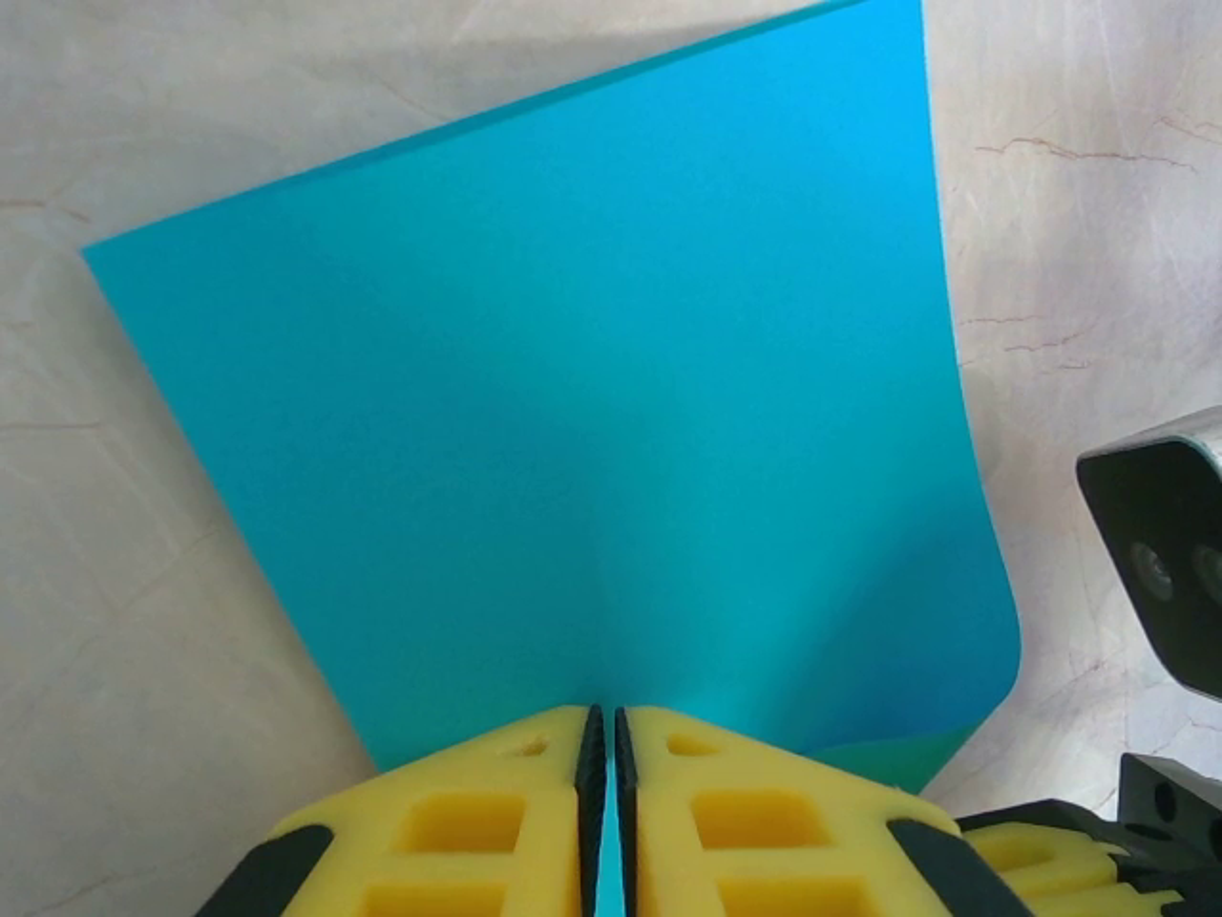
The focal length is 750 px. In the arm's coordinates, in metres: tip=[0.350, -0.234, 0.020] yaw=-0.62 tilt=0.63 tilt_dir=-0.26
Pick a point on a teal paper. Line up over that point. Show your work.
Teal paper: at (562, 390)
Where the gripper would land: (597, 736)
Offset right in the image ≈ -0.005 m
Offset up in the image ≈ 0.045 m
Image right, in the arm's axes = (cos(yaw), sin(yaw)) = (cos(-0.62), sin(-0.62)) = (0.814, -0.581)
Image up, in the arm's axes = (-sin(yaw), cos(yaw)) = (0.581, 0.814)
Move = offset right · image right + offset up · image up = -0.005 · (0.814, -0.581) + 0.045 · (0.581, 0.814) = (0.022, 0.040) m
Target = tip + move = (0.350, -0.234) + (0.022, 0.040) = (0.372, -0.194) m
Distance to move = √(0.022² + 0.040²) = 0.046 m
Lined up before the move (within 0.02 m)? 0.046 ≥ 0.02, so no
